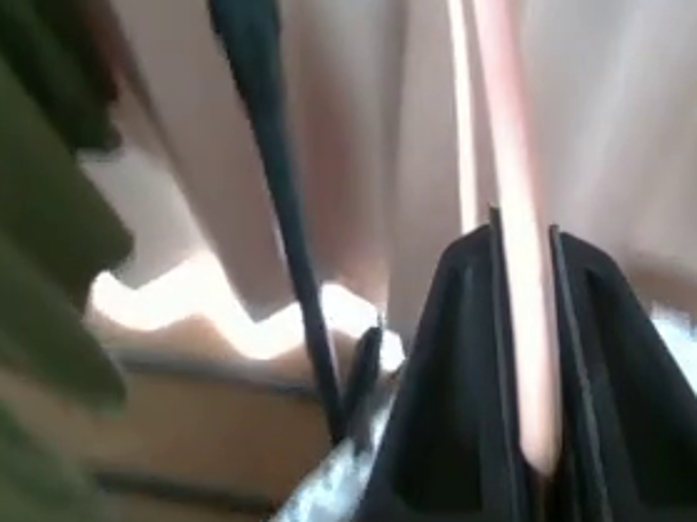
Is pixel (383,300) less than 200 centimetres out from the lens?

yes

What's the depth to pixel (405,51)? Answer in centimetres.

65.8 centimetres

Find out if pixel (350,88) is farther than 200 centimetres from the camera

no

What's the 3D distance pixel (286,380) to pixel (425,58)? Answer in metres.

0.573 metres

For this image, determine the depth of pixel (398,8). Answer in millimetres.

624 millimetres

